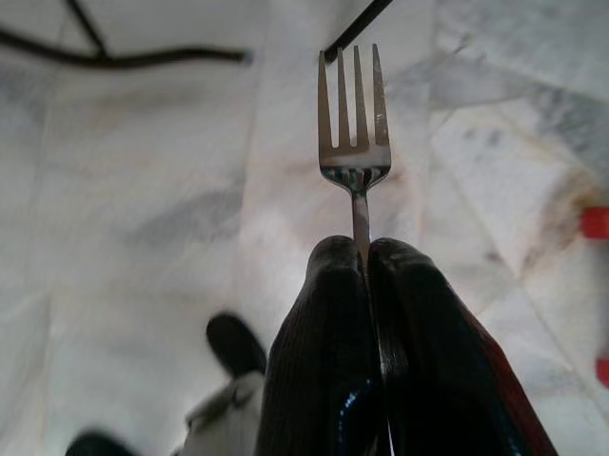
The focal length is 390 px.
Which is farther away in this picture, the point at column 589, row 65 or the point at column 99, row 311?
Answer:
the point at column 589, row 65
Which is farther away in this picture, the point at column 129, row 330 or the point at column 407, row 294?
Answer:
the point at column 129, row 330
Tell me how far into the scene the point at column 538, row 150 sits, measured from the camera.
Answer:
78.2 cm
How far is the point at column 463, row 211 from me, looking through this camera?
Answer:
70.9 cm
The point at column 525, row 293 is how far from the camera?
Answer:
72.1 cm
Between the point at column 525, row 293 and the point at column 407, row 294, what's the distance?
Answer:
78.3 cm
